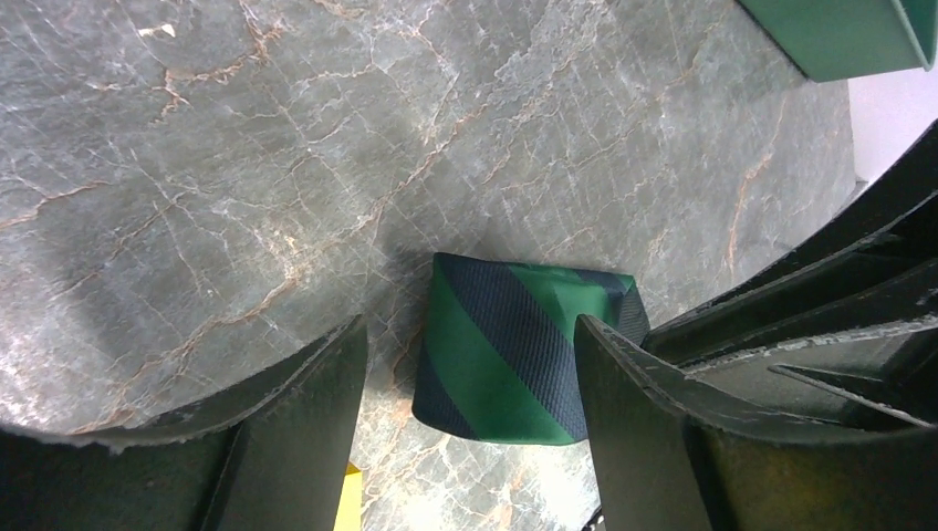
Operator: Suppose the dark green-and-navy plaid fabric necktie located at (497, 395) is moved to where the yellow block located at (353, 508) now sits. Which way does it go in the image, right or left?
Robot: left
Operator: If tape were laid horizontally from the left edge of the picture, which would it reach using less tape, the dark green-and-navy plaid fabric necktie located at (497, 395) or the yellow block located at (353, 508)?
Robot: the yellow block
